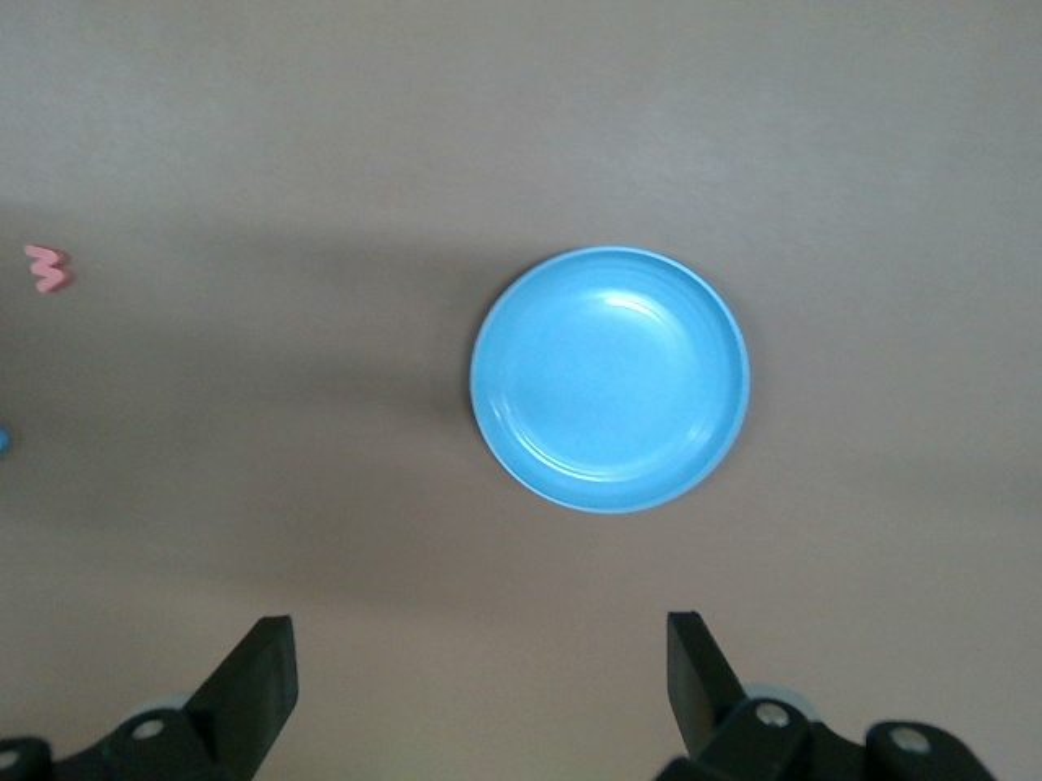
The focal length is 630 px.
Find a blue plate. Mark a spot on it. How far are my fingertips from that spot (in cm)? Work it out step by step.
Where the fingertips would meet: at (483, 622), depth: about 16.4 cm
Blue plate: at (609, 366), depth: about 46.6 cm
Ahead = object depth - fingertip depth = 46.6 - 16.4 = 30.2 cm
Right of the fingertips: about 7.4 cm
Down from the fingertips: about -7.9 cm
Straight-line distance = sqrt(ahead^2 + right^2 + down^2) = sqrt(30.2^2 + 7.4^2 + (-7.9)^2) = 32.1 cm
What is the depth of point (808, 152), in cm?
42.0
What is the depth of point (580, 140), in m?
0.43
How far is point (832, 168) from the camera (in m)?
0.42
